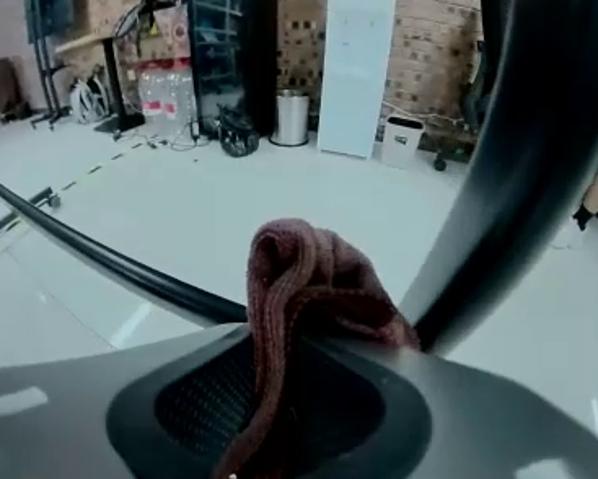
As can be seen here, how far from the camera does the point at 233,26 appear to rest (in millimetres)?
886

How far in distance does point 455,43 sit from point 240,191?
138.9cm

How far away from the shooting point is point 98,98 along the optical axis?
1.620 m

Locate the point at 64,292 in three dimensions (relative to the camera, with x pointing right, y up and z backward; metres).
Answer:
(-0.653, -0.174, -0.523)

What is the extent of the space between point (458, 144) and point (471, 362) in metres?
1.317

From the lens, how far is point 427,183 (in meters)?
1.084

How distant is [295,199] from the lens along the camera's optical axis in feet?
3.021

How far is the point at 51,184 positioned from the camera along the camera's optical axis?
896 mm

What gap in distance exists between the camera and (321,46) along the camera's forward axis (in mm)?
1171

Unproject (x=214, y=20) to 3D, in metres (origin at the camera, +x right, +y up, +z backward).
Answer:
(-0.400, 1.063, -0.875)

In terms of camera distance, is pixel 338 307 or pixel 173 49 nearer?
pixel 338 307

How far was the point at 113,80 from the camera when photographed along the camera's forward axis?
1.296 m

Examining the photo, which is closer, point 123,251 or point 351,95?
point 123,251

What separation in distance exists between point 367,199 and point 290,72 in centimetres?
99.4

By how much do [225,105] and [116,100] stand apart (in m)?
1.082

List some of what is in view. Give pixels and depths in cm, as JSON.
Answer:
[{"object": "red cloth", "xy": [290, 300], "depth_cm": 10.1}]

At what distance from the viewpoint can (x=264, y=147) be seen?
127.1 cm

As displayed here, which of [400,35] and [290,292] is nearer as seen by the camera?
[290,292]
